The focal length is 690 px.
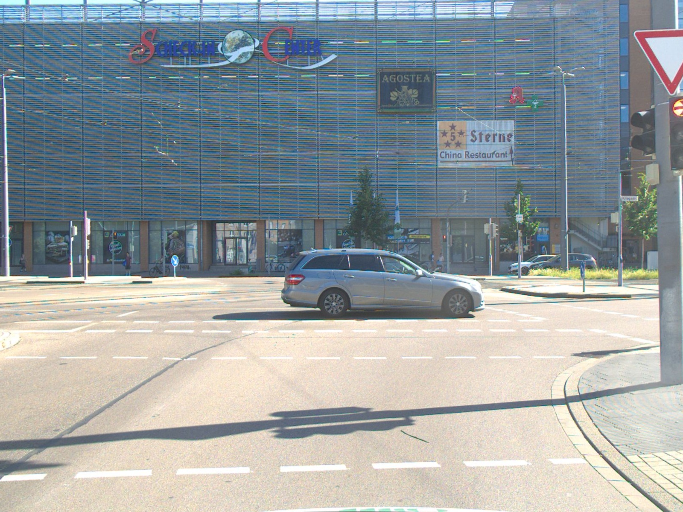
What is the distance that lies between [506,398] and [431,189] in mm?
55585

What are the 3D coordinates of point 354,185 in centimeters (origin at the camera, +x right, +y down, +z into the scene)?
(113, -610, 6255)

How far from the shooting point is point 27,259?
211 ft

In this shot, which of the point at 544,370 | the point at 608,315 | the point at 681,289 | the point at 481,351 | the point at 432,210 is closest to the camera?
the point at 544,370

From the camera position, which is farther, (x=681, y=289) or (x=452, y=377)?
(x=681, y=289)

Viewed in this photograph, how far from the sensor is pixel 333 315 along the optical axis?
15836 millimetres

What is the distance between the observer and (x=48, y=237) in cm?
6415

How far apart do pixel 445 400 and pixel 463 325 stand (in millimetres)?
7097

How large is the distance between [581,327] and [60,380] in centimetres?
1006

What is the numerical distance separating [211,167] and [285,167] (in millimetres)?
6794

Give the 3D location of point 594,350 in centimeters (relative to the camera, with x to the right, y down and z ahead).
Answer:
(409, 146, 1106)

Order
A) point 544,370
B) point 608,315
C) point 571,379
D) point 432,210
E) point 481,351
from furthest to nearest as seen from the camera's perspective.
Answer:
point 432,210, point 608,315, point 481,351, point 544,370, point 571,379

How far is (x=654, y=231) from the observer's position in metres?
54.1

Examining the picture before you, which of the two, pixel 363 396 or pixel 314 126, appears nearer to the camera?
pixel 363 396

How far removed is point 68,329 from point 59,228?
55.2 meters

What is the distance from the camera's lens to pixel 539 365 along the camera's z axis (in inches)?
378

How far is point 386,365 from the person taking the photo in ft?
31.1

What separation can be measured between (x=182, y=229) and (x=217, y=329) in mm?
52155

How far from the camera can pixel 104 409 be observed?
6.73 meters

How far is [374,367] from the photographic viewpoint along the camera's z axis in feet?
30.2

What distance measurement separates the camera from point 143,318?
15.1 meters

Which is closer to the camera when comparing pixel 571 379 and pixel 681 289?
pixel 571 379

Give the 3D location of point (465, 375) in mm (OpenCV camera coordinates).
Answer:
(1589, 1454, 8780)
